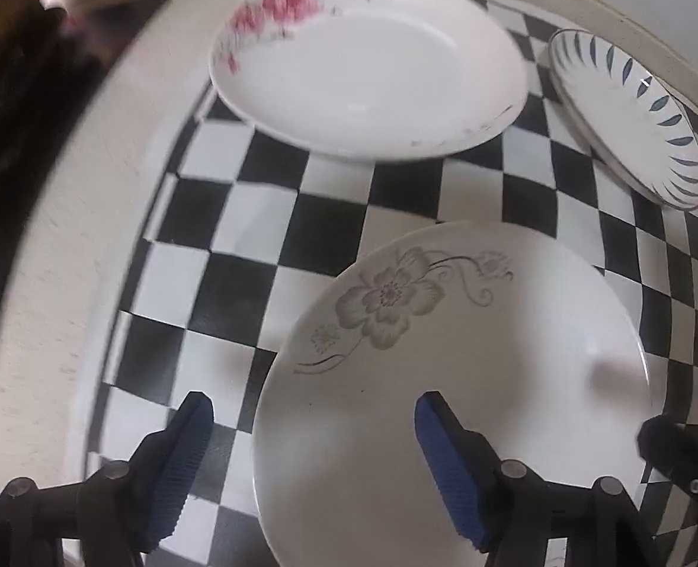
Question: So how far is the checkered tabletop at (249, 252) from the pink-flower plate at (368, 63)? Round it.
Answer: roughly 20 cm

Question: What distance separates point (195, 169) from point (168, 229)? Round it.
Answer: roughly 5 cm

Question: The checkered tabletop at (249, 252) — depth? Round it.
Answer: roughly 23 cm

